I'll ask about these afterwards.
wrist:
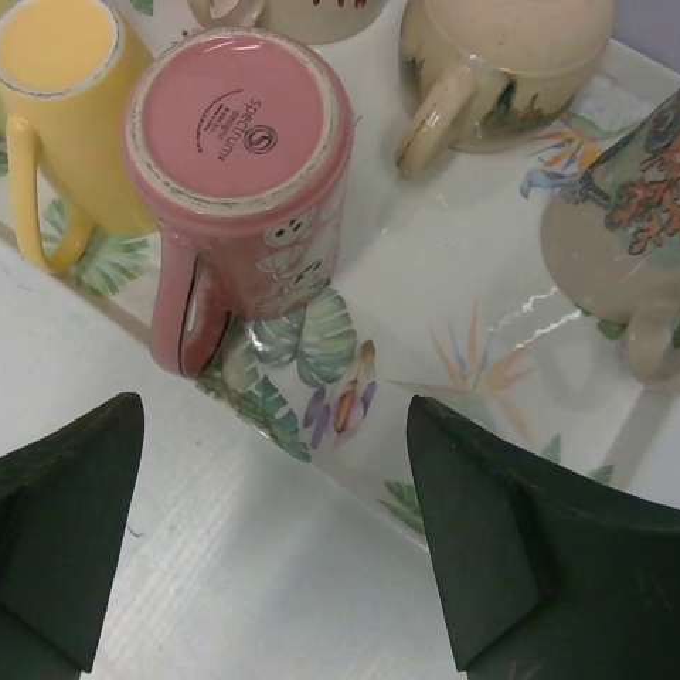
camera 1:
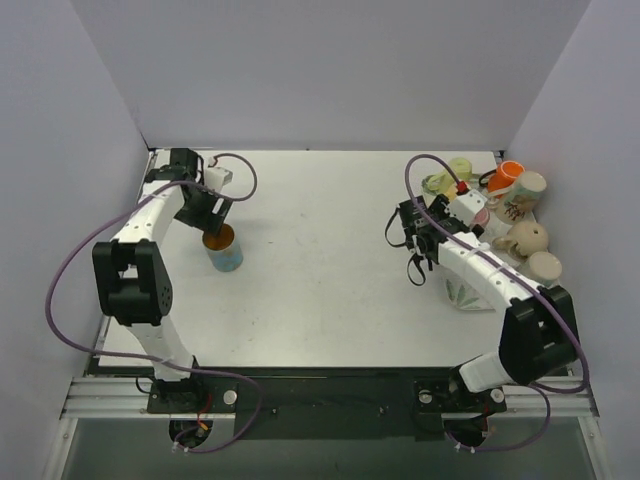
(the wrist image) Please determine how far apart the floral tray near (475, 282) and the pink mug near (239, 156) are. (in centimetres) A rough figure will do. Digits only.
16
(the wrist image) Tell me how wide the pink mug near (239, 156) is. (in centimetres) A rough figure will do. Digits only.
7
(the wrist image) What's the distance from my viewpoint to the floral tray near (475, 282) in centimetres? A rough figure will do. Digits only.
30
